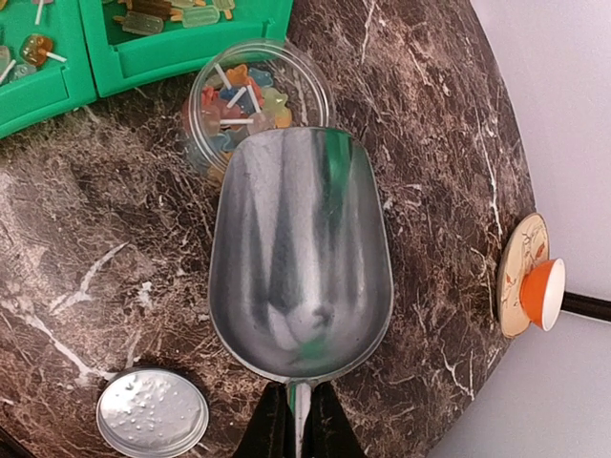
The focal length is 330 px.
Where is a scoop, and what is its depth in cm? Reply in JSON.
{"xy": [301, 258], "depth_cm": 9.2}
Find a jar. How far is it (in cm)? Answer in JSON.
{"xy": [249, 100], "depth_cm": 18.7}
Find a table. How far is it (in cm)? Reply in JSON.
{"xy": [115, 248], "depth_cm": 18.8}
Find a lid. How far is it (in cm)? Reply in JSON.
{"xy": [153, 411], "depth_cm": 20.2}
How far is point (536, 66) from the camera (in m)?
0.356
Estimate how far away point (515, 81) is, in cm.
40.0
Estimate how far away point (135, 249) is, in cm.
19.4
